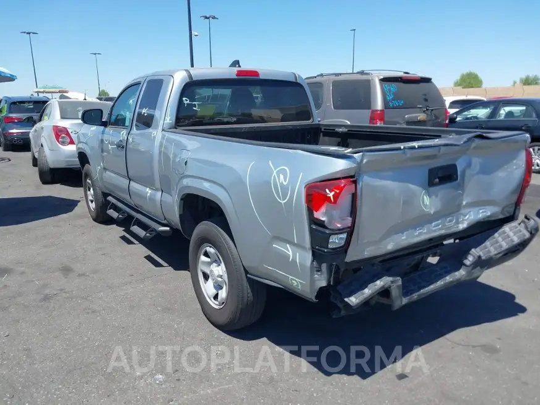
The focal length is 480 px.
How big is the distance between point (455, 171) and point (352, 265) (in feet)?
3.16

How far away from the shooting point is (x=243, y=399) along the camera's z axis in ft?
9.55

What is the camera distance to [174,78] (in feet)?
14.6

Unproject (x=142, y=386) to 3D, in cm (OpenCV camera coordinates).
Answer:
(-81, 117, 304)

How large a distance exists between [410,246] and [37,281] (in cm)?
366

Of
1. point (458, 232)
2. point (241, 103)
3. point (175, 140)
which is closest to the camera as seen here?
point (458, 232)

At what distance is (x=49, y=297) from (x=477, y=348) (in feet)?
11.9

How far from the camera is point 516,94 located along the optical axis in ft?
122

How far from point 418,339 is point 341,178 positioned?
1.68m

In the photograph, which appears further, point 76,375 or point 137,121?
point 137,121

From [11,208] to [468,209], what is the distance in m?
7.28

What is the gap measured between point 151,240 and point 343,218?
3.88 metres

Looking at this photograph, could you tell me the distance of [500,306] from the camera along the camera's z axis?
13.5 ft

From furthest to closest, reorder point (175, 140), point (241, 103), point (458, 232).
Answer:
point (241, 103) > point (175, 140) > point (458, 232)

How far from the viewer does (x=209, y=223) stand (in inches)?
140

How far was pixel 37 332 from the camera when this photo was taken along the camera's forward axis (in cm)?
371

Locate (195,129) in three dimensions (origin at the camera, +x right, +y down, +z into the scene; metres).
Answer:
(-0.70, -0.68, 4.49)

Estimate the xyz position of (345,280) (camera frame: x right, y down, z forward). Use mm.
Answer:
(456, 471, 2892)

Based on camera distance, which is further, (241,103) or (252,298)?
(241,103)

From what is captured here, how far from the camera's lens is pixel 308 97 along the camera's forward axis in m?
5.31

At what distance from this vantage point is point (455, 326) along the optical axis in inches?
148

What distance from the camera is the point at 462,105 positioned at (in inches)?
779

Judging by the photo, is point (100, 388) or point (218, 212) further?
point (218, 212)
